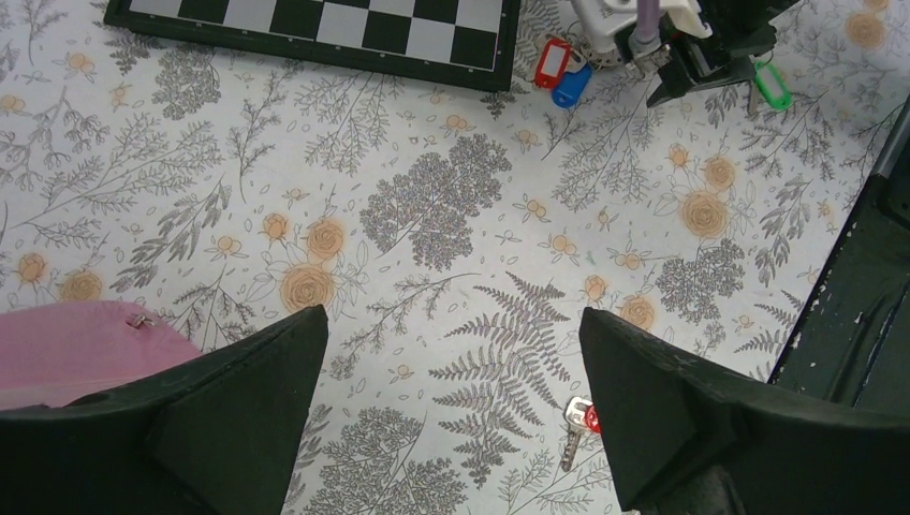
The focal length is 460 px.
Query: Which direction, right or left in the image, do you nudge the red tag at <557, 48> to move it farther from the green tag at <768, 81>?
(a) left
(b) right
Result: a
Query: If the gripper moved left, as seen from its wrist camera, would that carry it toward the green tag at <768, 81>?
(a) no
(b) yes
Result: a
